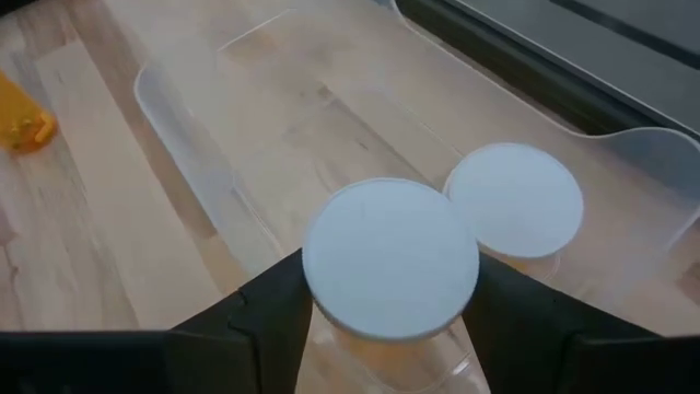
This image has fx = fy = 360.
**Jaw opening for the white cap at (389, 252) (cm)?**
The white cap at (389, 252): about 4.3 centimeters.

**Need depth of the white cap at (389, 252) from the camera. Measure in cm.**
Estimated at 9.1 centimeters.

